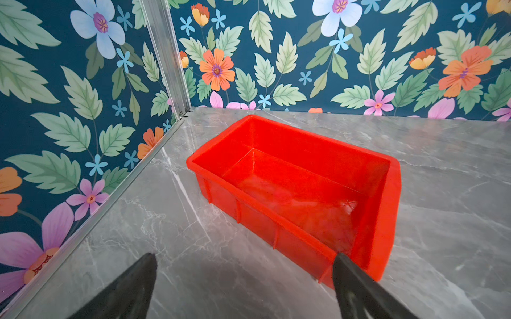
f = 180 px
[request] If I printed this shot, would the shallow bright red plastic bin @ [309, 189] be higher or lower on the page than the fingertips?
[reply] Higher.
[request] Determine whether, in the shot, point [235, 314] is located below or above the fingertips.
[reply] Below.
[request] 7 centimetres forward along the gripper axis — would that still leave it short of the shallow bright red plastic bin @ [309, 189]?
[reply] Yes.
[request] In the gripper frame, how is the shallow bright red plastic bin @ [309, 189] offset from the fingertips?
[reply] Right: 3.1 inches, down: 2.1 inches and forward: 5.2 inches.
